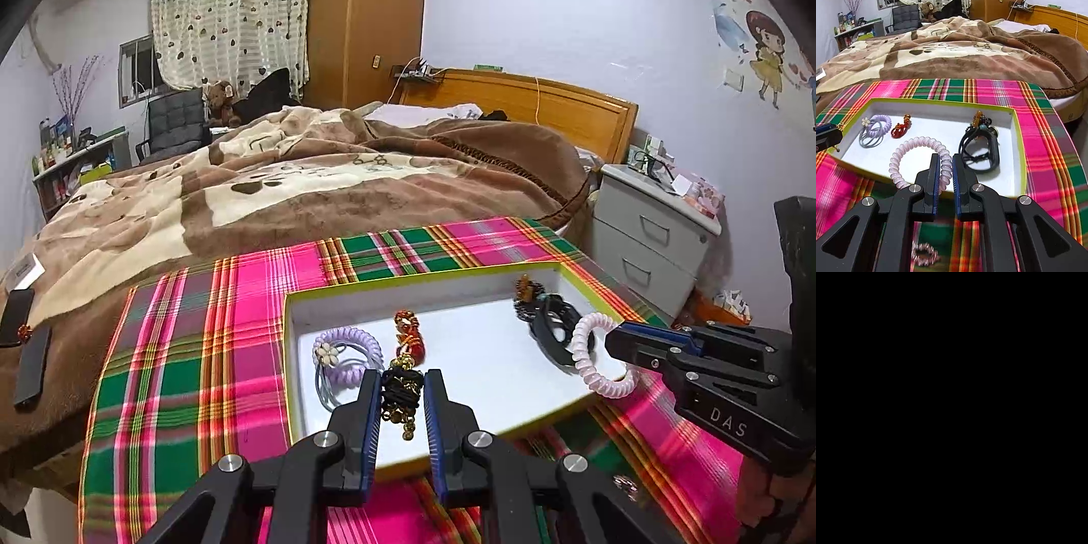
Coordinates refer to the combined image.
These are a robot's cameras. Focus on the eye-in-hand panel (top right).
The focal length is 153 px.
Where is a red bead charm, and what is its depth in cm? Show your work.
Location: (900, 129)
Endpoints: (893, 138), (910, 117)
Apparent span = √((910 - 893)² + (138 - 117)²) = 27 px
Physical span ≈ 4.6 cm
Depth = focal length × physical span / apparent span = 153 × 4.6 / 27 = 26.1 cm
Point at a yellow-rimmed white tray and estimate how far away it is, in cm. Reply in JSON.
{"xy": [1017, 132], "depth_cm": 20.6}
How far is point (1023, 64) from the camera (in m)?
0.61
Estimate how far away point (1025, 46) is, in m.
0.72
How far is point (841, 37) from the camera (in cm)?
177.0
